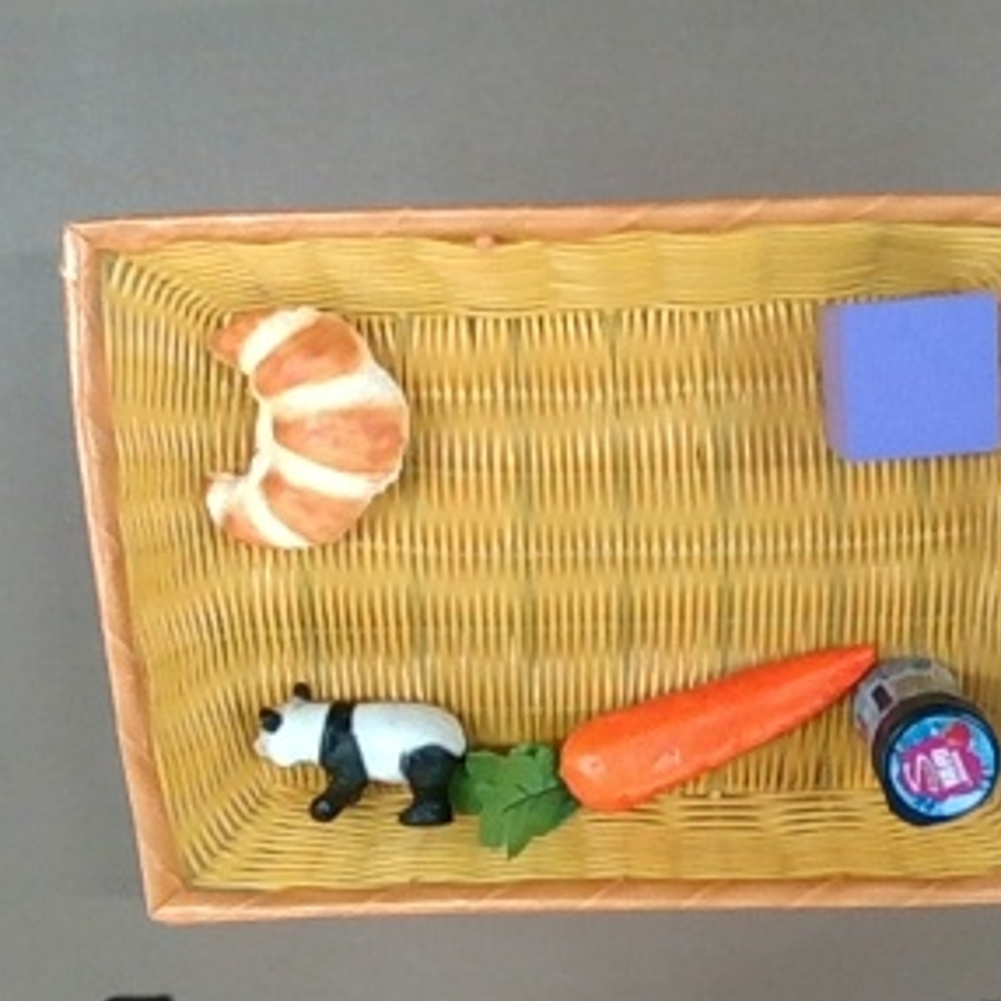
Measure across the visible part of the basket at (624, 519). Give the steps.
Real size ~ 27.8 cm
Opposite edges: (580, 209), (598, 909)
Apparent size = sqrt((598 - 580)**2 + (909 - 209)**2) = 700 px
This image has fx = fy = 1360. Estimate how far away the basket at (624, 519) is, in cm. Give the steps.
Depth = focal length * real size / apparent size = 1360 * 27.8 / 700 = 54.0 cm
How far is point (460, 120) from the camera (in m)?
0.570
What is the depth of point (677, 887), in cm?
55.6
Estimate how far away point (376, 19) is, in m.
0.563
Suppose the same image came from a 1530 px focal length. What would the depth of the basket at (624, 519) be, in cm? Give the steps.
Depth = focal length * real size / apparent size = 1530 * 27.8 / 700 = 60.8 cm
